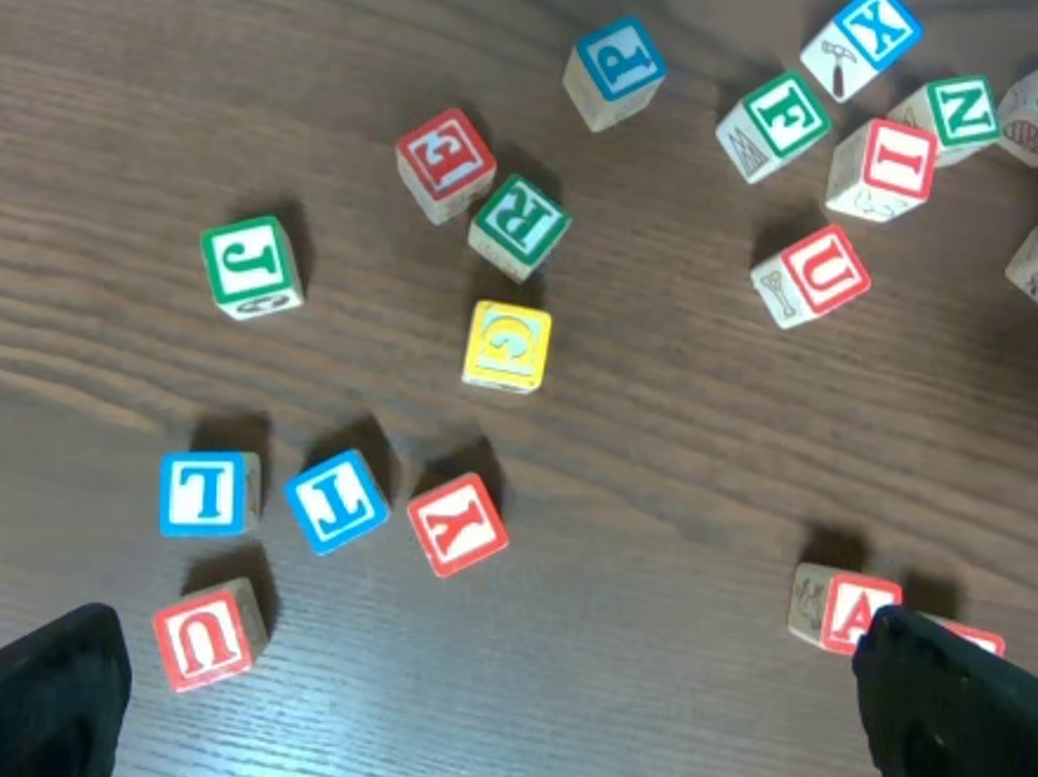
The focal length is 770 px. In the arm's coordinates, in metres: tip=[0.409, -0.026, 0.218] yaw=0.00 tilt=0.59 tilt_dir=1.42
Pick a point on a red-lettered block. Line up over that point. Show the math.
Red-lettered block: pixel (457, 521)
Spot straight below the gripper: (430, 535)
Gap right in the image ~ 0.010 m
Gap up in the image ~ 0.005 m
Image right, in the arm's axes = (cos(yaw), sin(yaw)) = (cos(0.00), sin(0.00)) = (1.000, 0.000)
Image up, in the arm's axes = (-sin(yaw), cos(yaw)) = (0.000, 1.000)
Move = gap right * image right + gap up * image up = 0.010 * (1.000, 0.000) + 0.005 * (0.000, 1.000) = (0.010, 0.005) m
New position = tip + move = (0.409, -0.026) + (0.010, 0.005) = (0.419, -0.021) m
Distance to move = sqrt(0.010**2 + 0.005**2) = 0.011 m
Lined up to begin with (within 0.02 m)? 0.011 < 0.02, so yes
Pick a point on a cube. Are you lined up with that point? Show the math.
Cube: pixel (775, 123)
Spot straight below the gripper: (430, 535)
Gap right in the image ~ 0.138 m
Gap up in the image ~ 0.165 m
Image right, in the arm's axes = (cos(yaw), sin(yaw)) = (cos(0.00), sin(0.00)) = (1.000, 0.000)
Image up, in the arm's axes = (-sin(yaw), cos(yaw)) = (0.000, 1.000)
Move = gap right * image right + gap up * image up = 0.138 * (1.000, 0.000) + 0.165 * (0.000, 1.000) = (0.138, 0.165) m
New position = tip + move = (0.409, -0.026) + (0.138, 0.165) = (0.547, 0.139) m
Distance to move = sqrt(0.138**2 + 0.165**2) = 0.215 m
Lined up (within 0.02 m)? 0.215 >= 0.02, so no
